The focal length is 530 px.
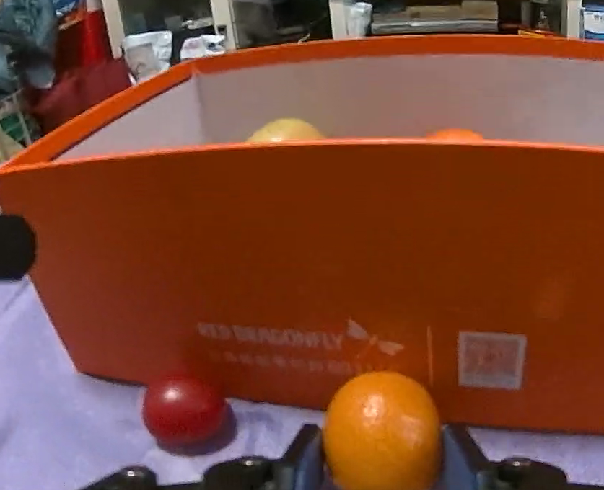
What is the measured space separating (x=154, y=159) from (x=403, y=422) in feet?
0.331

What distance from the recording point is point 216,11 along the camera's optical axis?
5.293 feet

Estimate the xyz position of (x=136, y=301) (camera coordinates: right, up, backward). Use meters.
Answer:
(-0.061, -0.019, -0.189)

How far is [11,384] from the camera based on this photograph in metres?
0.238

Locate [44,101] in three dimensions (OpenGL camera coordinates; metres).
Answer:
(-0.744, 0.419, -1.377)

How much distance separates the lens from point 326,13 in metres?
1.664

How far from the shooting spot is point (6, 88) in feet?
3.969

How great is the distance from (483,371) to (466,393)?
1.1cm

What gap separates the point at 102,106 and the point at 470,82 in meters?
0.190

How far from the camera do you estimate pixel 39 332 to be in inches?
10.67

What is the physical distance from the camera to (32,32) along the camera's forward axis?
4.827ft

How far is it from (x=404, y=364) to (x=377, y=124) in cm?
17.6

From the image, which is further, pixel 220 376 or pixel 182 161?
pixel 220 376

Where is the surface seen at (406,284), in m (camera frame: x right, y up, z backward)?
(0.029, -0.011, -0.147)

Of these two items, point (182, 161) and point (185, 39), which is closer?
point (182, 161)

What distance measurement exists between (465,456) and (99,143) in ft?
0.718

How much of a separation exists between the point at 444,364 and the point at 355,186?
0.063m

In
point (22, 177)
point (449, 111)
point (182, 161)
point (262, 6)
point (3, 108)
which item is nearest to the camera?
point (182, 161)

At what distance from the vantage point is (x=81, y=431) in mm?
202

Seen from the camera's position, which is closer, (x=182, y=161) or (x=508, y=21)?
(x=182, y=161)

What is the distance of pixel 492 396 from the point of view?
0.158m

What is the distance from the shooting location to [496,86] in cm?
26.7

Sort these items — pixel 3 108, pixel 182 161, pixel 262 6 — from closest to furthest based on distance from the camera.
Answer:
pixel 182 161, pixel 3 108, pixel 262 6
